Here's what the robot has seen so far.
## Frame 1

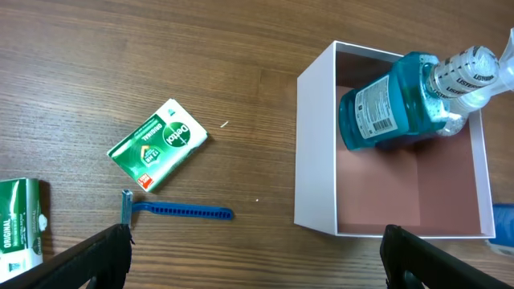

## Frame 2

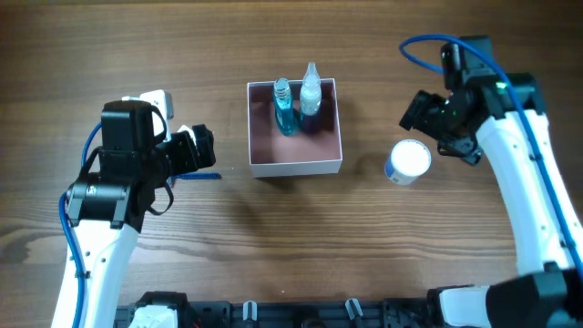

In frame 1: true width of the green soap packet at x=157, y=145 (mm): 55
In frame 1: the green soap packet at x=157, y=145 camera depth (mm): 264
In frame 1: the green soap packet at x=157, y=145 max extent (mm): 86
